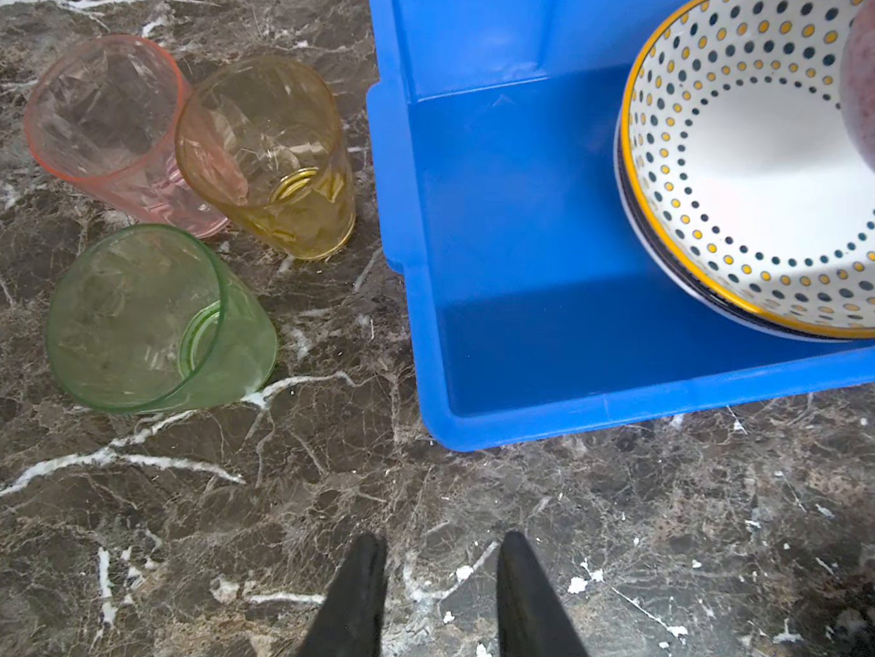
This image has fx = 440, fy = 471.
The axial distance from the jaws to the dotted yellow-rimmed plate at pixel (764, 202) is 7.6 in.
The axial distance from the jaws to the pink translucent tumbler is 8.1 in.
The sideways and vertical offset from the gripper's axis to the pink translucent tumbler is 6.7 in to the left and 3.5 in up.
